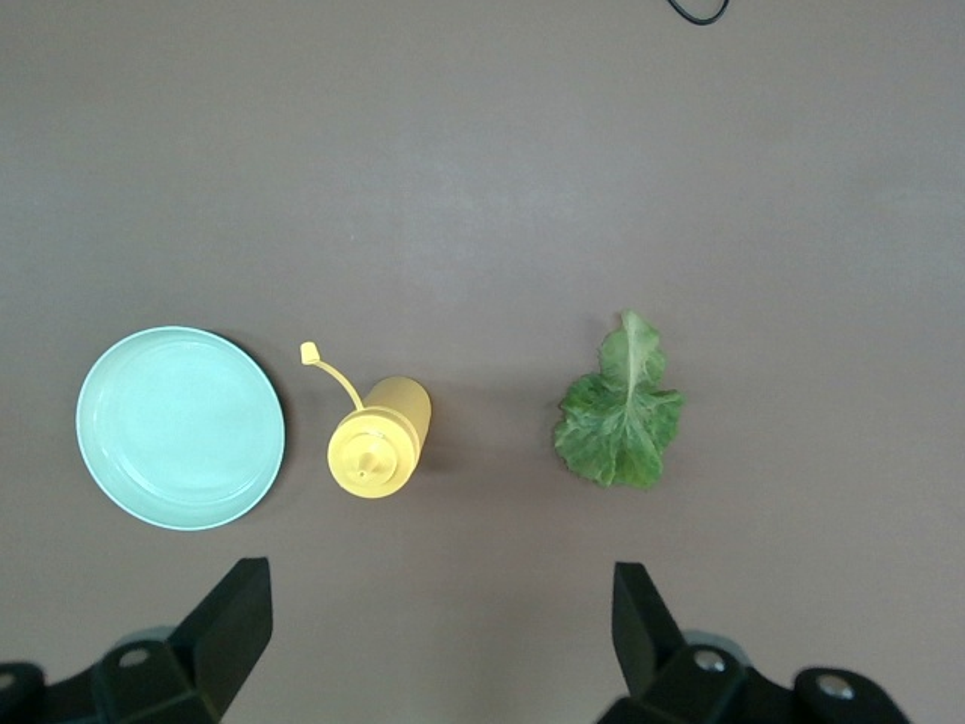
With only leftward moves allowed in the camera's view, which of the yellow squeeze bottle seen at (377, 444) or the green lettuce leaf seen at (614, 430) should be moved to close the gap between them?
the green lettuce leaf

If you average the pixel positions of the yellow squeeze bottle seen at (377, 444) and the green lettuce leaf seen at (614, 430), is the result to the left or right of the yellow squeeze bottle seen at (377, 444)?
right

